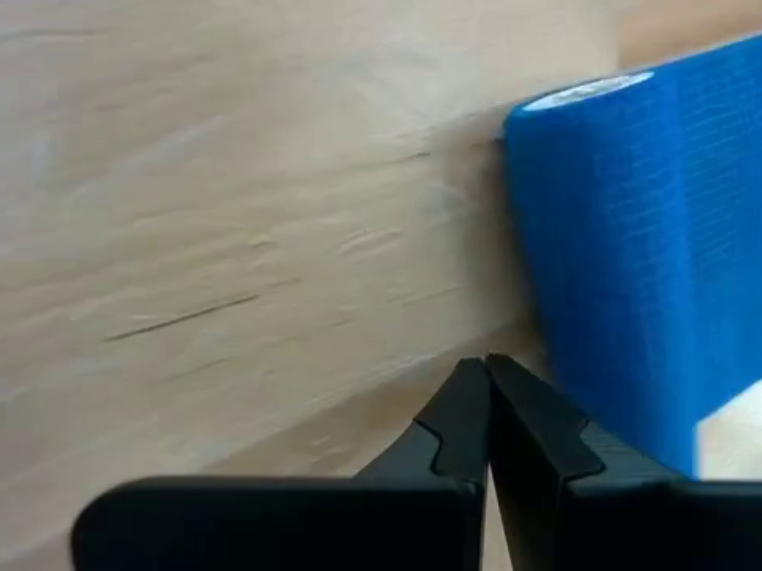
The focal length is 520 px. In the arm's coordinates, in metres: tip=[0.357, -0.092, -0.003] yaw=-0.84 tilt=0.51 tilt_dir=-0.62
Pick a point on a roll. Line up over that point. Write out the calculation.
Roll: at (629, 238)
Spot straight below the gripper: (466, 364)
Gap right in the image ~ 0.023 m
Gap up in the image ~ 0.030 m
Image right, in the arm's axes = (cos(yaw), sin(yaw)) = (cos(-0.84), sin(-0.84)) = (0.667, -0.745)
Image up, in the arm's axes = (-sin(yaw), cos(yaw)) = (0.745, 0.667)
Move = gap right * image right + gap up * image up = 0.023 * (0.667, -0.745) + 0.030 * (0.745, 0.667) = (0.038, 0.003) m
Target = tip + move = (0.357, -0.092) + (0.038, 0.003) = (0.395, -0.089) m
Length of the move = sqrt(0.038**2 + 0.003**2) = 0.038 m
Lined up to begin with (within 0.02 m)? 0.038 >= 0.02, so no
